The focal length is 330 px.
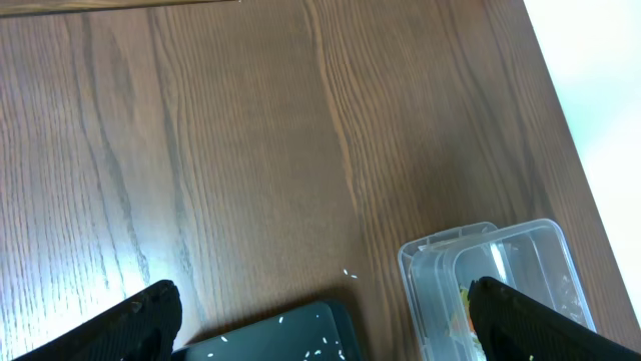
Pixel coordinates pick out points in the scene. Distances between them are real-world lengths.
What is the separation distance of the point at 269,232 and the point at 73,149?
8.96 inches

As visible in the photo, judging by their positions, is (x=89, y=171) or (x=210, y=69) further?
(x=210, y=69)

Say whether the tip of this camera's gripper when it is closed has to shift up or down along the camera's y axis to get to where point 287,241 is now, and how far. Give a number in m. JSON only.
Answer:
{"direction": "down", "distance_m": 0.034}

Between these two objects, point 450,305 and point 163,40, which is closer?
point 450,305

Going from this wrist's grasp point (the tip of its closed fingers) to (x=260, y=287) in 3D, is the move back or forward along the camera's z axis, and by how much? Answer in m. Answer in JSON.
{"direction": "forward", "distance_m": 0.260}

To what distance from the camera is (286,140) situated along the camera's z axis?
0.392 meters

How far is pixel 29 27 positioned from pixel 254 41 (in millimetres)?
246

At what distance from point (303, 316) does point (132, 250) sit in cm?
19.4

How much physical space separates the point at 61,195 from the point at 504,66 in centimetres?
58.7

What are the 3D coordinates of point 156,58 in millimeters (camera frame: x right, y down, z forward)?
(-195, -145, 380)

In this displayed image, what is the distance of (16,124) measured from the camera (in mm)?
339

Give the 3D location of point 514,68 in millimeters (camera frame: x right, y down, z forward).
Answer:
(285, -168, 479)

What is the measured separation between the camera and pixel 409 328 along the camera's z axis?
37.7 centimetres

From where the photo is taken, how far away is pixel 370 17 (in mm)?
447

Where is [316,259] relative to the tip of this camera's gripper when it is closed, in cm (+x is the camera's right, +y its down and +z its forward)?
(-0.6, 5.5, 27.7)

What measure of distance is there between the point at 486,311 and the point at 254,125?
340 millimetres

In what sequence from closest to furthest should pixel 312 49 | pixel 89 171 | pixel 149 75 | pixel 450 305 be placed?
pixel 450 305 < pixel 89 171 < pixel 149 75 < pixel 312 49

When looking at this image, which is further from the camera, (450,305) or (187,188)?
(187,188)

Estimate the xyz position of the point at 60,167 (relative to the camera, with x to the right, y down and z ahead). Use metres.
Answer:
(-0.276, -0.014, 0.339)

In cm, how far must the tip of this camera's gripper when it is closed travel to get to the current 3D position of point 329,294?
28.8

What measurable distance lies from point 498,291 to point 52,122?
43.6cm

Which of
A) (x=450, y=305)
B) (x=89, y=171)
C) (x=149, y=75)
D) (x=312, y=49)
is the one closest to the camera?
(x=450, y=305)

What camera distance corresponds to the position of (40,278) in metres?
0.316

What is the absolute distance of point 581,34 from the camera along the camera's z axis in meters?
0.442

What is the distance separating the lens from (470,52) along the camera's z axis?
46.9 centimetres

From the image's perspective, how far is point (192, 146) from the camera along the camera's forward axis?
0.369 m

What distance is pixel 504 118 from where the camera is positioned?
459 mm
